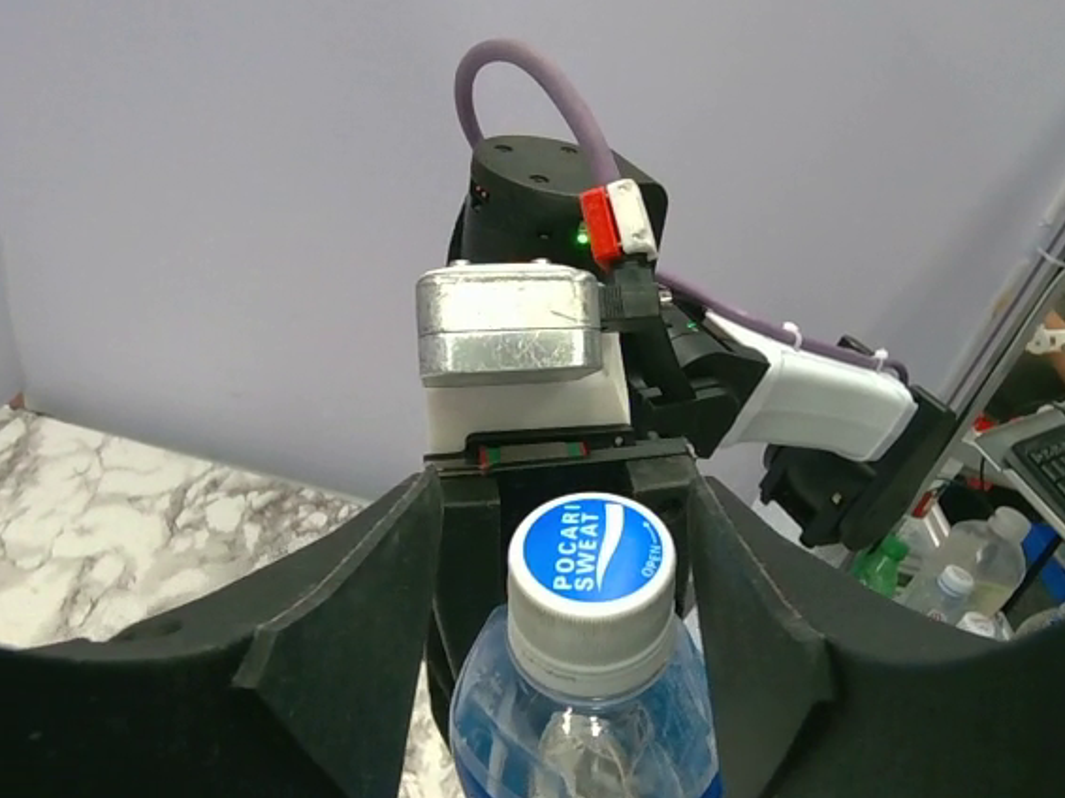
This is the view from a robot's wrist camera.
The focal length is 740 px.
The blue-and-white cap is roughly 28 mm across.
Looking at the bottle @ (986, 548) and the blue-and-white cap, the camera sits closer to the blue-and-white cap.
